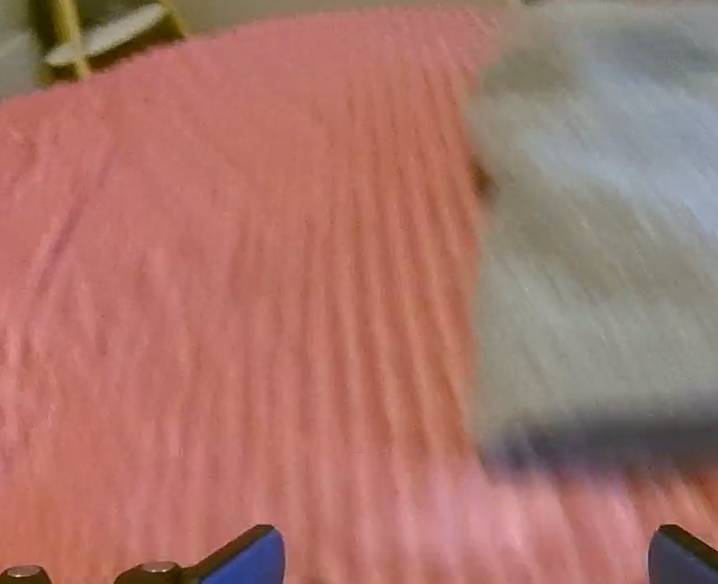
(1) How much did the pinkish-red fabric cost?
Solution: I can't tell its price from the photo.
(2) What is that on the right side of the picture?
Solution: A grayish piece of fabric, blurred
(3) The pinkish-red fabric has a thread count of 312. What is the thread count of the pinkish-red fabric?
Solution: 312
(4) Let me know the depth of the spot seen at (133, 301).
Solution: 30cm.
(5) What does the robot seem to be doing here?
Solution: Possibly handling or folding cloth
